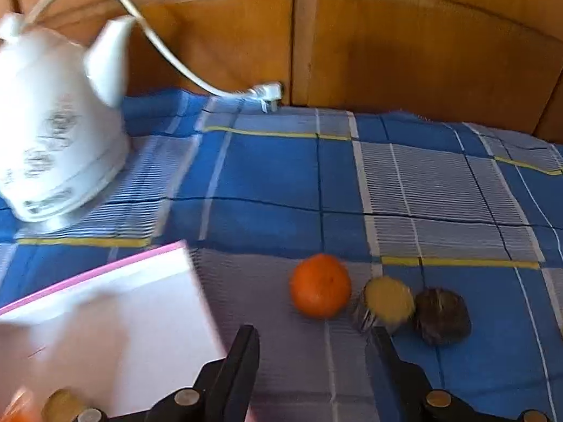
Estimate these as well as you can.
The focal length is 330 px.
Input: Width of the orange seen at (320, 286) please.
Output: 3.8 cm
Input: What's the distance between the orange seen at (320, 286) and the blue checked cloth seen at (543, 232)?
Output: 25.6 cm
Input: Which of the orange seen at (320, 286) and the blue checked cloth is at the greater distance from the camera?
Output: the blue checked cloth
